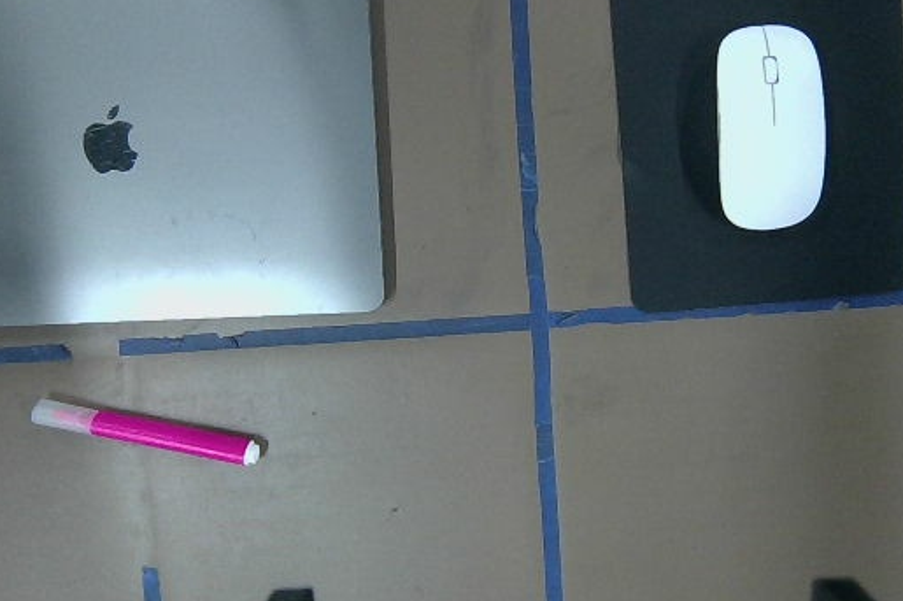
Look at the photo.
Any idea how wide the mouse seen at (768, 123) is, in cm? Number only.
5.9
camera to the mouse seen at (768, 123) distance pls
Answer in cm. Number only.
44.6
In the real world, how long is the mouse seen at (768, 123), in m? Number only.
0.113
